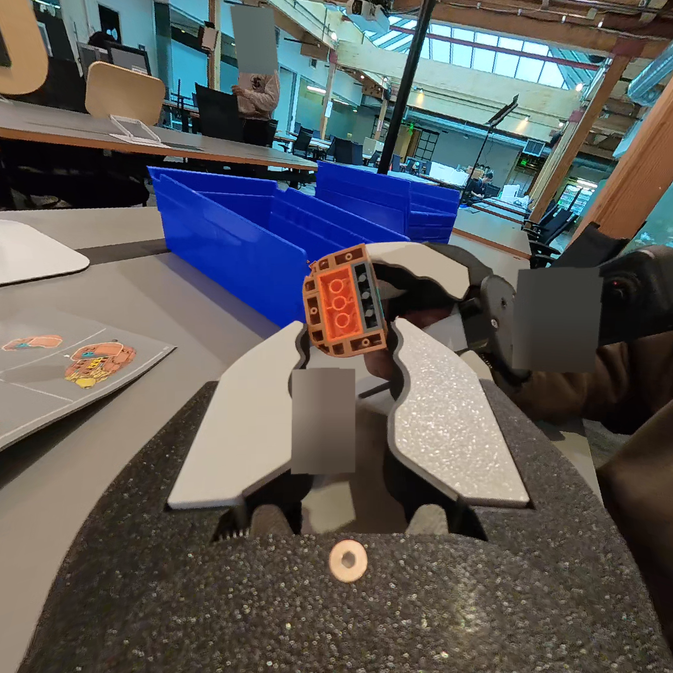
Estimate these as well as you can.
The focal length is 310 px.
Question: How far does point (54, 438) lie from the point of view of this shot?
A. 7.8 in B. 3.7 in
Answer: A. 7.8 in

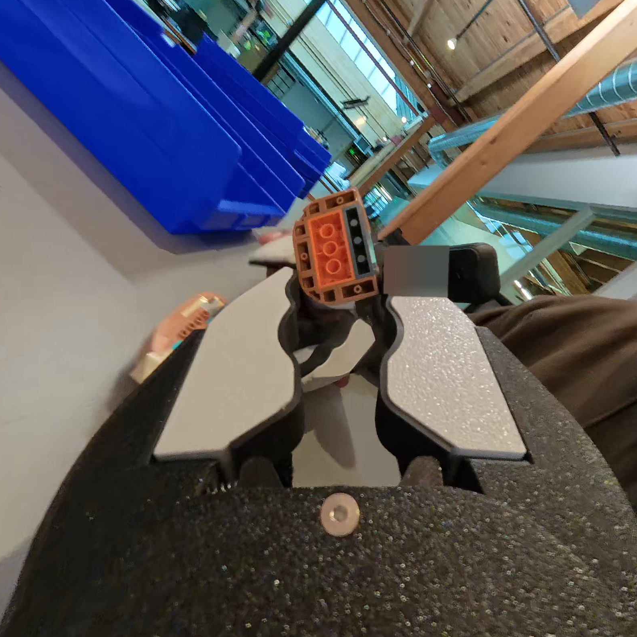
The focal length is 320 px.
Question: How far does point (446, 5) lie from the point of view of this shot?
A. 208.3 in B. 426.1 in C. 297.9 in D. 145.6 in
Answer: D. 145.6 in

